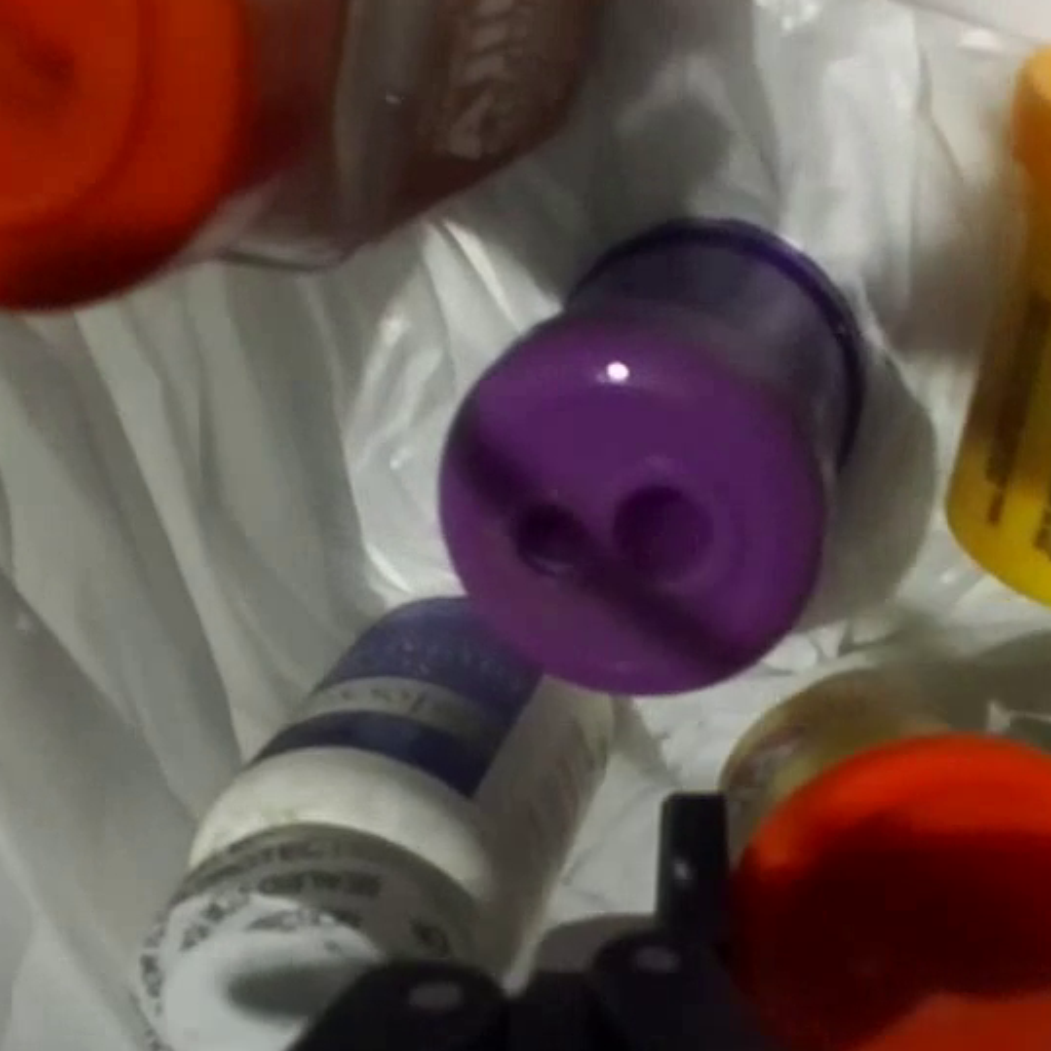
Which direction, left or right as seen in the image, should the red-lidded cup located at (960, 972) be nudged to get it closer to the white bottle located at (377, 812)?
left
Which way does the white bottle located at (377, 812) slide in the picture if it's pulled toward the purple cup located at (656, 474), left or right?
right
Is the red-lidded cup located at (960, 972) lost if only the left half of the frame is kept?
yes
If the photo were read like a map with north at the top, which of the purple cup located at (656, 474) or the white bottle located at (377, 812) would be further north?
the purple cup
